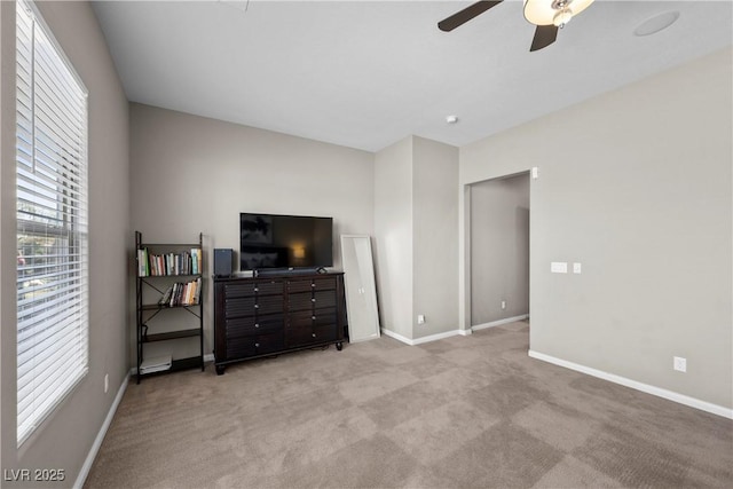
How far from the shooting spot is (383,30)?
212 cm

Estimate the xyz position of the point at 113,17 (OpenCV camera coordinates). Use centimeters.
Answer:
(-170, -153, 199)

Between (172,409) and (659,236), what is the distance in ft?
14.4

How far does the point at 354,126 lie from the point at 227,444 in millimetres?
3452

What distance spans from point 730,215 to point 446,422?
2680mm

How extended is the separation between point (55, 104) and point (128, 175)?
71.9 inches

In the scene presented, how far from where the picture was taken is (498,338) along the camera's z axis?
422cm

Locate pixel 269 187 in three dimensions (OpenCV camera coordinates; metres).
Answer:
(-1.27, -0.75, 3.89)

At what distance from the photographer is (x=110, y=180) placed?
2312 mm

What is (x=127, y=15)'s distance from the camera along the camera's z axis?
1973 mm

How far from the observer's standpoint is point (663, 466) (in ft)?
5.78

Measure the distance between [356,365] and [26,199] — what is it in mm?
2868

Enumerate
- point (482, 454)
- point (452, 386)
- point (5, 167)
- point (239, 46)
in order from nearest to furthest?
point (5, 167) < point (482, 454) < point (239, 46) < point (452, 386)

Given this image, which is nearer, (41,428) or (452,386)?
(41,428)

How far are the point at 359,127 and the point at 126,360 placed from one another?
359 centimetres

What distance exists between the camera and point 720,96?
7.59 feet

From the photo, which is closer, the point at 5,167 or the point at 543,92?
the point at 5,167

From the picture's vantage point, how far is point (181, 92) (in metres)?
2.94

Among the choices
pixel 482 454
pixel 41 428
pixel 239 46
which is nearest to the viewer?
pixel 41 428

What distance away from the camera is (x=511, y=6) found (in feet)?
6.21

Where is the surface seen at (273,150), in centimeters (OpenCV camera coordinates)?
(-124, -125, 392)

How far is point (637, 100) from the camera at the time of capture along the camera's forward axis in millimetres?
2727

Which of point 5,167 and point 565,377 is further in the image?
point 565,377
